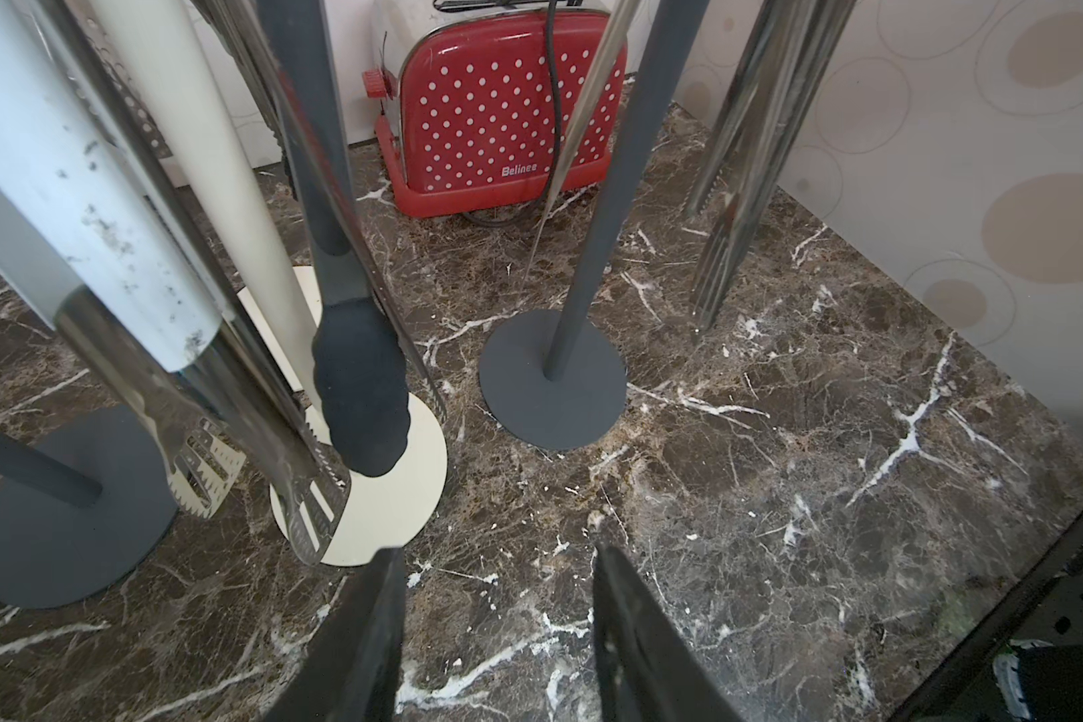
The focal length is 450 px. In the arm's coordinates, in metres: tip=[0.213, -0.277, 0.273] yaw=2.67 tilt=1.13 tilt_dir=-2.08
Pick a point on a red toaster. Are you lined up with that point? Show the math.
Red toaster: at (459, 81)
Spot straight below the gripper: (462, 654)
Error right in the image ~ -0.026 m
Error up in the image ~ 0.400 m
Image right, in the arm's axes = (cos(yaw), sin(yaw)) = (cos(2.67), sin(2.67)) = (-0.891, 0.454)
Image up, in the arm's axes = (-sin(yaw), cos(yaw)) = (-0.454, -0.891)
Move = error right * image right + error up * image up = -0.026 * (-0.891, 0.454) + 0.400 * (-0.454, -0.891) = (-0.158, -0.368) m
New position = tip + move = (0.213, -0.277) + (-0.158, -0.368) = (0.055, -0.645) m
Length of the move = sqrt((-0.158)**2 + (-0.368)**2) = 0.400 m
Lined up (within 0.02 m)? 0.400 >= 0.02, so no
